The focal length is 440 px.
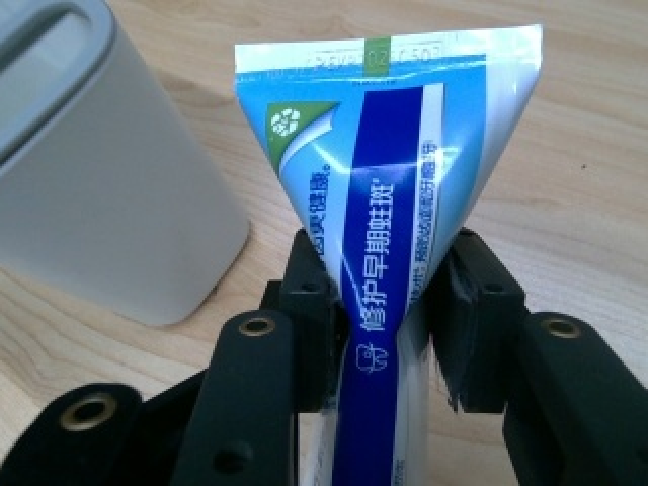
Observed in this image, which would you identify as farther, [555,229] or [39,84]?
[555,229]

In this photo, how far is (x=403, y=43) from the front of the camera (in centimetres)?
7.7

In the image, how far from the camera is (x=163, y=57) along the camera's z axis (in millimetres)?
282

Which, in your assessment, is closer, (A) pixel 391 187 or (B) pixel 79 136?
(A) pixel 391 187

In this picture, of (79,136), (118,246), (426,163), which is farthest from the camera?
(118,246)

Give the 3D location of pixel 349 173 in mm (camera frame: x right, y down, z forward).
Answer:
(5, -12, 77)

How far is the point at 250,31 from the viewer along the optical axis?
275mm

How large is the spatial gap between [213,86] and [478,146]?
8.71 inches

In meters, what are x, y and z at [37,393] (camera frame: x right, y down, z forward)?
(-0.128, 0.068, 0.203)

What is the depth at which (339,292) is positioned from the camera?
0.08 meters

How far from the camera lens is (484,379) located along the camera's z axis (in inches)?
2.97

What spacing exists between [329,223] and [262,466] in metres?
0.04

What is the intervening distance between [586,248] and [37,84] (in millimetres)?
203

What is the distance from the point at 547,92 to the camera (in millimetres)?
212

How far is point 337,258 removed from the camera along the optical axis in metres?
0.08

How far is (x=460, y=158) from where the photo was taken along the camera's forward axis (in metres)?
0.07
